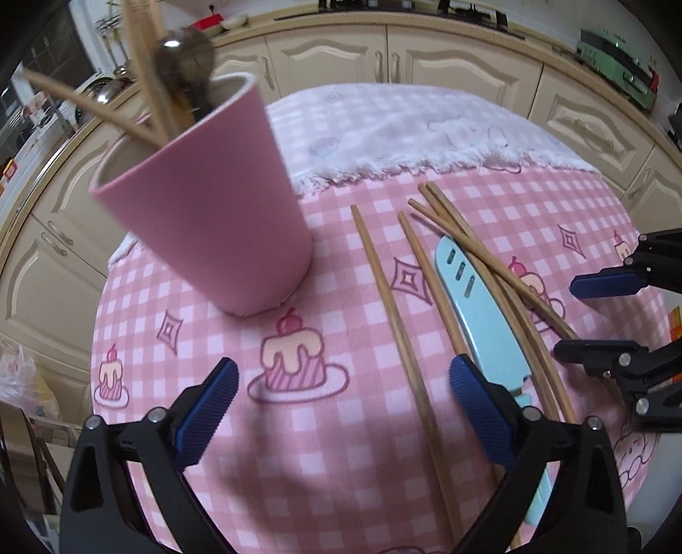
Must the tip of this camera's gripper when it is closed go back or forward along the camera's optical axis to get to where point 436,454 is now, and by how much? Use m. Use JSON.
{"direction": "back", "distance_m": 0.027}

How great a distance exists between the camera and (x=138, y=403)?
0.12m

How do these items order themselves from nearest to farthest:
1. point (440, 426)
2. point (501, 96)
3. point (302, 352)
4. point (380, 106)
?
point (440, 426)
point (302, 352)
point (380, 106)
point (501, 96)

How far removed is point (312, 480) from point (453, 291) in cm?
12.6

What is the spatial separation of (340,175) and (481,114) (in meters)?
0.20

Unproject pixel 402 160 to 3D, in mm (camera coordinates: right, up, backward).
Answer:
(46, 98, -185)

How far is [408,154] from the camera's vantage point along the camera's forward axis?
0.19 meters

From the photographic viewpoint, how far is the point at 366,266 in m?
0.15

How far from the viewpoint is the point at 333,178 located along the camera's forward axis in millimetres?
184

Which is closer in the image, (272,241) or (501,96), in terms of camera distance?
(272,241)

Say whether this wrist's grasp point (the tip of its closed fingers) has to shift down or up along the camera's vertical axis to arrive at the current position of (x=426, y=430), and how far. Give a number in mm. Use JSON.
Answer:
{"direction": "down", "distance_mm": 37}

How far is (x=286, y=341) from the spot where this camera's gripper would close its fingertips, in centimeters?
3.2

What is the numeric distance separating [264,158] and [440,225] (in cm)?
11.5

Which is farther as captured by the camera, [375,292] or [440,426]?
[375,292]

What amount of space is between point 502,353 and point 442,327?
0.122 feet

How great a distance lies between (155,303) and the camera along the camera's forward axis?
15.8 centimetres

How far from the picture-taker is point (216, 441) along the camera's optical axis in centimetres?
11.5

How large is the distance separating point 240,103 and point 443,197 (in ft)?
0.48

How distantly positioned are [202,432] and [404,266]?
133mm

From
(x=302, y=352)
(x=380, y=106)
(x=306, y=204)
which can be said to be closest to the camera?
(x=302, y=352)

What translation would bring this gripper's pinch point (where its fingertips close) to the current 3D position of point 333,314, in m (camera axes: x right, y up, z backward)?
(-0.005, 0.019, -0.013)

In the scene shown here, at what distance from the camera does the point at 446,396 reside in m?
0.12

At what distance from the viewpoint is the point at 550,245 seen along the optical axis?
0.15 m

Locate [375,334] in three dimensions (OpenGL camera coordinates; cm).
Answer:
(1.7, -2.6, -13.6)

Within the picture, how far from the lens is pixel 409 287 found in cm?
14.6

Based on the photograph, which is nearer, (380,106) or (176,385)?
(176,385)

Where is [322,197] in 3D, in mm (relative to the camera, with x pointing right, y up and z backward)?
(-16, 64, -183)
